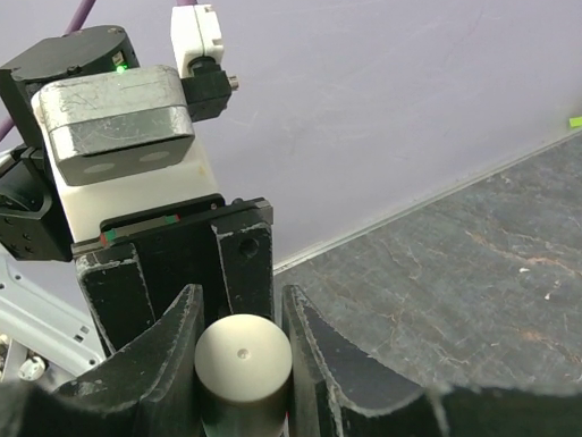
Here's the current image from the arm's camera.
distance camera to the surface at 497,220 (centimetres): 67.6
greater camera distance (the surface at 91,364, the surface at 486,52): surface at 486,52
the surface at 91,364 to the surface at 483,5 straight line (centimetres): 66.8
